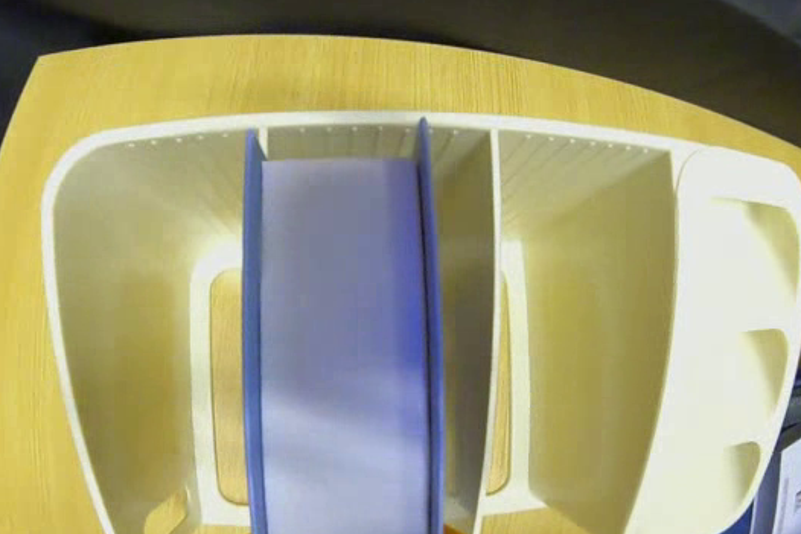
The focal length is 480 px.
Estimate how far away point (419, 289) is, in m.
0.107
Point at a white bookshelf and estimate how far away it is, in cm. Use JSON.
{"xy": [602, 350], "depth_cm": 21.8}
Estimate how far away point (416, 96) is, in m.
0.329
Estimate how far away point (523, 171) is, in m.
0.183
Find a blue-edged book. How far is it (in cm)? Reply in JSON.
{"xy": [343, 411], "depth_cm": 10.4}
